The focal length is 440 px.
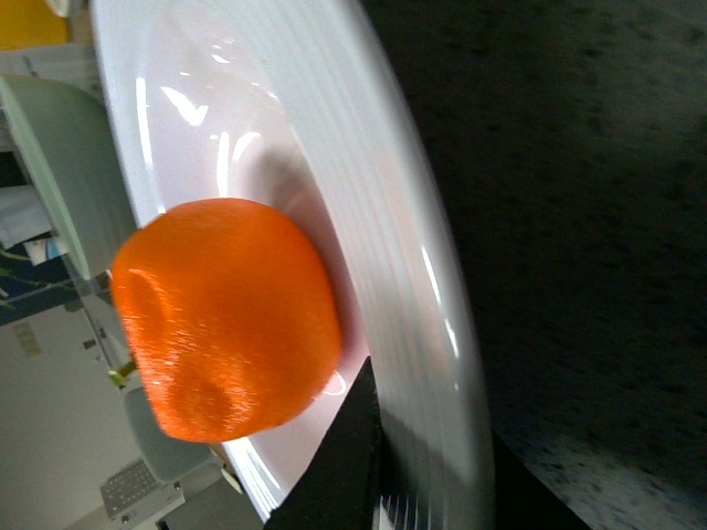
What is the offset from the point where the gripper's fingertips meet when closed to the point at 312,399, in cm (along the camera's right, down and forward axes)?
(-2.0, 1.5, 2.6)

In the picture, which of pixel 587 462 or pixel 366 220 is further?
pixel 587 462

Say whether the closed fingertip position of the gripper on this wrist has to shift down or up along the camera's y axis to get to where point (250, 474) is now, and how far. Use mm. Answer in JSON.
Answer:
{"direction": "down", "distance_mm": 71}

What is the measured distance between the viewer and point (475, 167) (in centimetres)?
8.7

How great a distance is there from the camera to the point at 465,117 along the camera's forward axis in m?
0.09

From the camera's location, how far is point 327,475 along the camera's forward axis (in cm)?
6.5

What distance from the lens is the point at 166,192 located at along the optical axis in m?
0.20

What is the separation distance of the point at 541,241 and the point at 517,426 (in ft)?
0.17

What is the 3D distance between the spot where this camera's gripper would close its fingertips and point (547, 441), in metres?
0.04

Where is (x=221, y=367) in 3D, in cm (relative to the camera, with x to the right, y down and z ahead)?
(-3.2, 2.4, 10.7)

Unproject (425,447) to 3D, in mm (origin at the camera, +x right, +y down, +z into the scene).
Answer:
(11, 27, 68)

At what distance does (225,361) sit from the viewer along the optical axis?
0.11 m

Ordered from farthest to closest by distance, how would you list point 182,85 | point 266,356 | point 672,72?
point 182,85, point 266,356, point 672,72

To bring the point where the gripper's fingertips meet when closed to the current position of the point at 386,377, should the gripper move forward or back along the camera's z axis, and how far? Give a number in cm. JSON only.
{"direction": "back", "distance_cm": 2.6}

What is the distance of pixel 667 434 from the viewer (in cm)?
7.9

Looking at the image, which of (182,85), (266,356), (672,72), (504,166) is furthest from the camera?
(182,85)

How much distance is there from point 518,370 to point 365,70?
0.244ft

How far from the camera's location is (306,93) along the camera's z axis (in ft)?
0.21

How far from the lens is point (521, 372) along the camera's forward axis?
0.10m

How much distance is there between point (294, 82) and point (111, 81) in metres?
0.14

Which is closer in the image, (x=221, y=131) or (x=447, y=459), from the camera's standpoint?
(x=447, y=459)

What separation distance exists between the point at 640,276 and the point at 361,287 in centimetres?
4.6

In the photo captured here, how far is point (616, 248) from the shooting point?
73 mm

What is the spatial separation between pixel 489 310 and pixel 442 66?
0.05m

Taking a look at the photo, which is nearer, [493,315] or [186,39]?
[493,315]

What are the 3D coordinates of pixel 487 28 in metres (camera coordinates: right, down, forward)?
(0.023, -0.042, 0.075)
